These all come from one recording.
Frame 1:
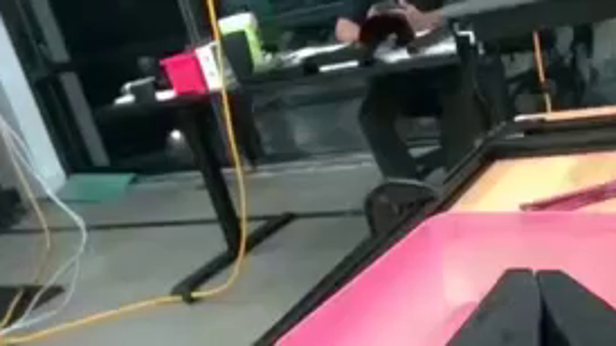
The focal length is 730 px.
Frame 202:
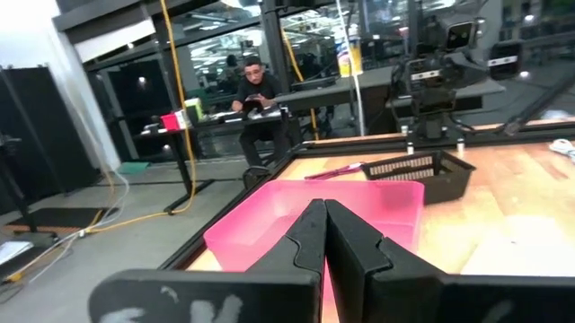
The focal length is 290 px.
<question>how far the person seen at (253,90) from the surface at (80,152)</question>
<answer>2.90 m.</answer>
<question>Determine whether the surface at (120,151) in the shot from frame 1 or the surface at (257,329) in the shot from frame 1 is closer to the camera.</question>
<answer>The surface at (257,329) in the shot from frame 1.</answer>
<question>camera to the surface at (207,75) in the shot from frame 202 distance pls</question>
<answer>3.60 m.</answer>
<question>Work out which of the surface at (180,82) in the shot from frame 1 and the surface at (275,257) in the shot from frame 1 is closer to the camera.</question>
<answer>The surface at (180,82) in the shot from frame 1.</answer>
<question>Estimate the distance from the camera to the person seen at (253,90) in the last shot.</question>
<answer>2.54 m.</answer>
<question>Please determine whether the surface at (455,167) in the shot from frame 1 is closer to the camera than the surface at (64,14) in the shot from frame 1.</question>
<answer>Yes.</answer>
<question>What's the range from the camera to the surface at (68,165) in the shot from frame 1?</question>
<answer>4.68 m.</answer>
